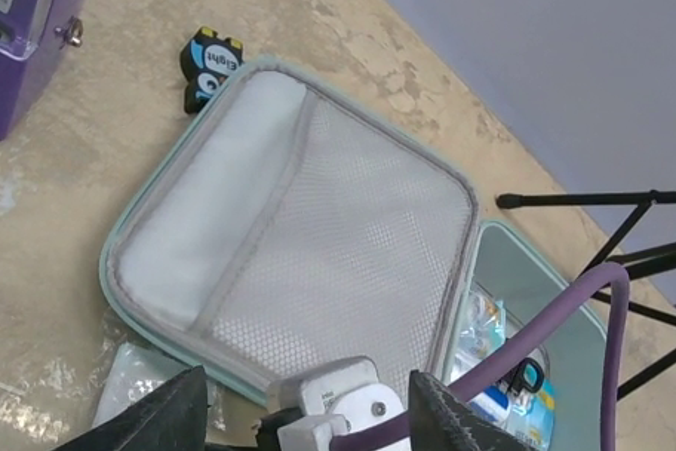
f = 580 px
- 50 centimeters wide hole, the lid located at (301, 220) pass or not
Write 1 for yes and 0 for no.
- 1
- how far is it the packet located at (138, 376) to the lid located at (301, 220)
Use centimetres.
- 14.6 centimeters
